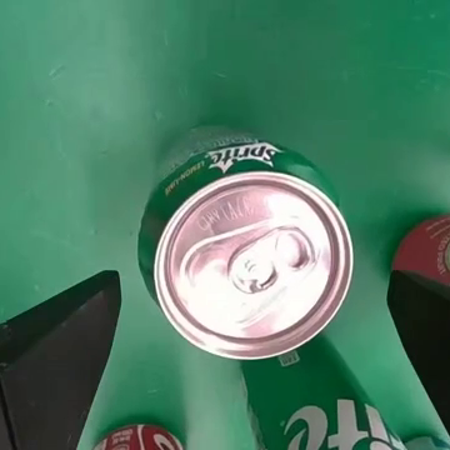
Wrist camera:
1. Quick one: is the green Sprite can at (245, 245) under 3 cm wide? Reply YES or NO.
NO
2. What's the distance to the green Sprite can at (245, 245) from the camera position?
Approx. 10.8 cm
